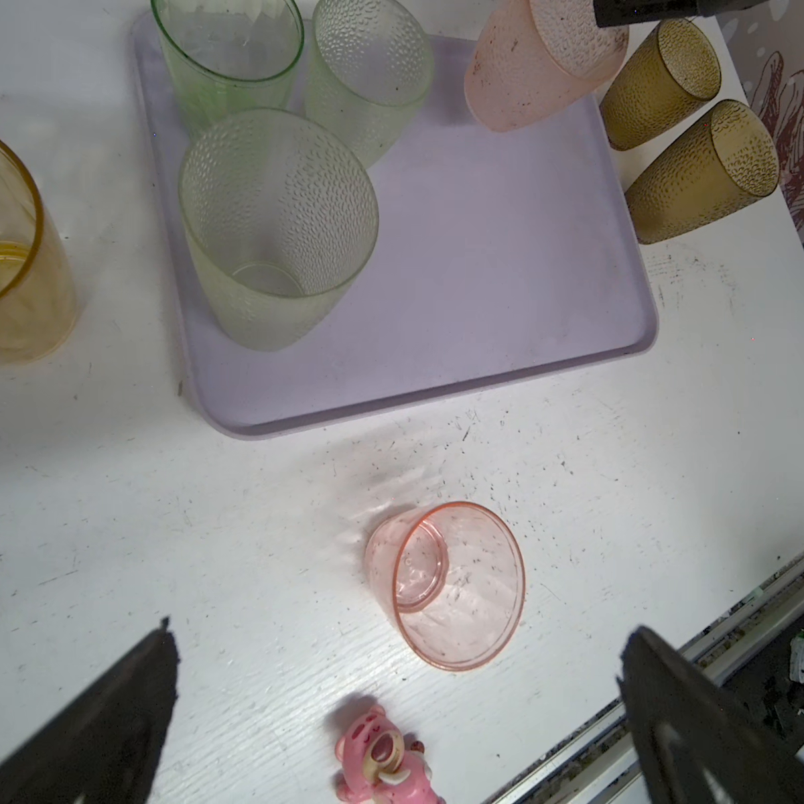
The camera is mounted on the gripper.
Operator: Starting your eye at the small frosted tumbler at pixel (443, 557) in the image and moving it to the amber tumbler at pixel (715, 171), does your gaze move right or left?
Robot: right
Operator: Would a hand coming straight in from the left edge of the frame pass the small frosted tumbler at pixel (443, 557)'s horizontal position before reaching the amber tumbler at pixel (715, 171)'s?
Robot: yes
